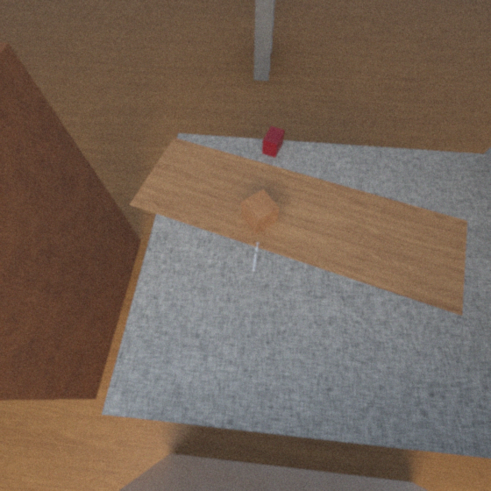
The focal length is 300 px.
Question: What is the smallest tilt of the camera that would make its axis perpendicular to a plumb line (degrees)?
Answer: 63

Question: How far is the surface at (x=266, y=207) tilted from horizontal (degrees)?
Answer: 0

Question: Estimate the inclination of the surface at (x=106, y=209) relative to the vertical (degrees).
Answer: 0

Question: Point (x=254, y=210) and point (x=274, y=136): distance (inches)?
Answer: 8

